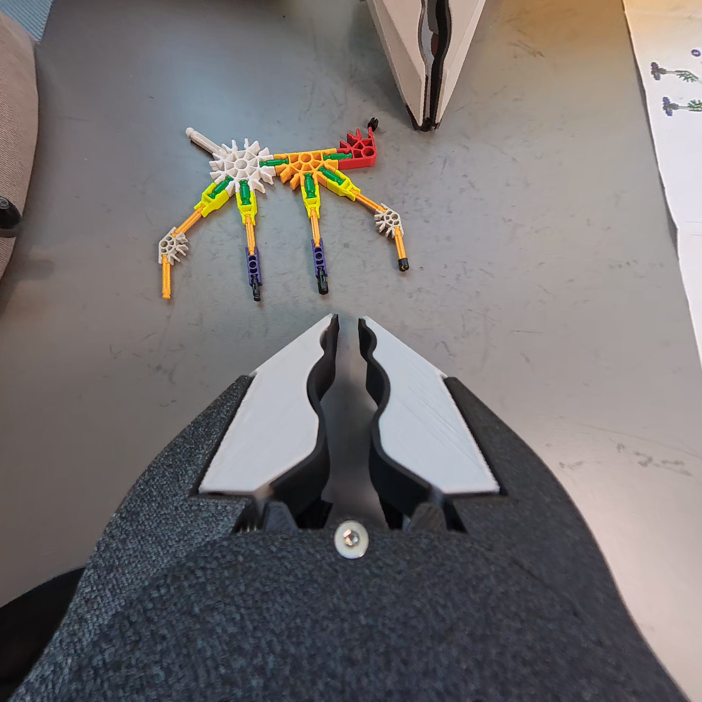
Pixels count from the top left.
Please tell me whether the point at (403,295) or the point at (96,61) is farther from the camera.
the point at (96,61)
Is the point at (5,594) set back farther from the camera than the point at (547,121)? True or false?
false
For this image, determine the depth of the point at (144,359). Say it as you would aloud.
one hundred fifty-one millimetres
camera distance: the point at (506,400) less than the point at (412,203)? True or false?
true
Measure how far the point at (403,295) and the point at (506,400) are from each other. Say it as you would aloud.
seventy-seven millimetres
